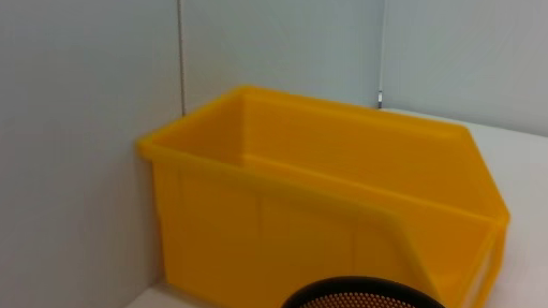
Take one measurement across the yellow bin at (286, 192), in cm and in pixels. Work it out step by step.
Real span ≈ 23.8 cm
Edges: (155, 187), (502, 250)
Span in the image = √((502 - 155)² + (250 - 187)²) = 353 px
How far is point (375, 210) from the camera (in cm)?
35.3
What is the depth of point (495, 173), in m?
0.65
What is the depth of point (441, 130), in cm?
45.7
